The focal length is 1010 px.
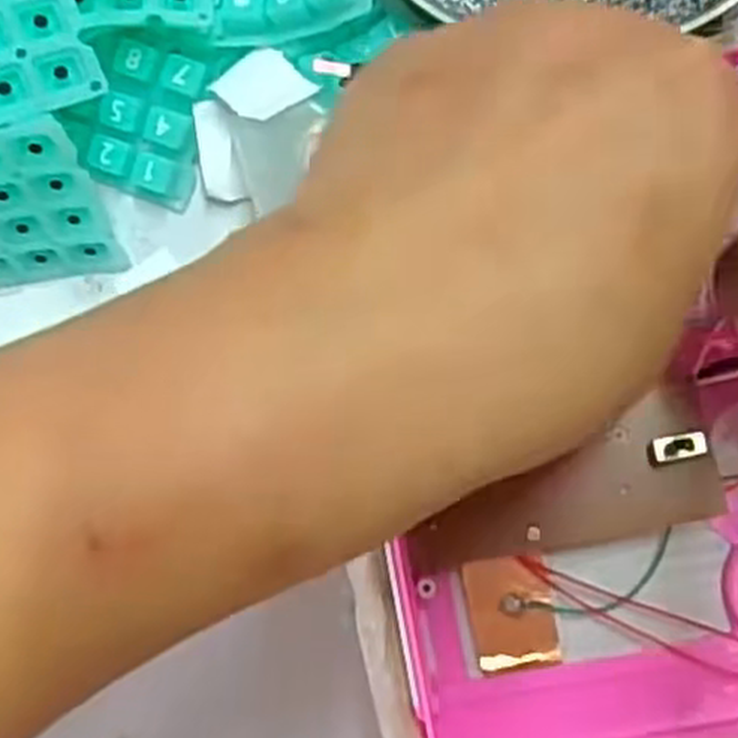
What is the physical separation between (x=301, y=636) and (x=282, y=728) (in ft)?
0.085

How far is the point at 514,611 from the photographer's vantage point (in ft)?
0.815

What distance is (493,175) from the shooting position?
0.160 metres

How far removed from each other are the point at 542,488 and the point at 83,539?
138 mm

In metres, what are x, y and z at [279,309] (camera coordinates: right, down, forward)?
(-0.013, -0.009, 0.148)

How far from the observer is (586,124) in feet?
0.547

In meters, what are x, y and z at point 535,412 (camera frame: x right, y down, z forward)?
(0.026, 0.007, 0.155)

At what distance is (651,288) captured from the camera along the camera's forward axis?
165 millimetres

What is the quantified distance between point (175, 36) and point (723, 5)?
156 millimetres

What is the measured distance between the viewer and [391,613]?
24.6cm

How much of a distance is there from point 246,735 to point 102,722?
42 mm

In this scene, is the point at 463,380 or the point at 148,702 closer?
the point at 463,380

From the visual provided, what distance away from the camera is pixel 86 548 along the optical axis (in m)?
0.134

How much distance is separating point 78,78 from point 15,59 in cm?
1.6

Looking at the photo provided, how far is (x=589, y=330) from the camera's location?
0.514 ft

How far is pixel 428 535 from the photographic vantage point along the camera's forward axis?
245 mm

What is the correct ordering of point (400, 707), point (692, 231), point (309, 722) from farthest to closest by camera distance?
point (309, 722)
point (400, 707)
point (692, 231)

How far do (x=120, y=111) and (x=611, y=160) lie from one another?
0.580 ft

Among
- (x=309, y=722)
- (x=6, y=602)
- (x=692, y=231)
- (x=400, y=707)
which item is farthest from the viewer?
(x=309, y=722)

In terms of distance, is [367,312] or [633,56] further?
[633,56]

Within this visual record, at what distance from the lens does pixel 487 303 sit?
15.0cm

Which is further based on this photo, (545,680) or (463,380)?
(545,680)

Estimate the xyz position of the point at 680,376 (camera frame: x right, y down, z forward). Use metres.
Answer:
(0.076, 0.002, 0.247)
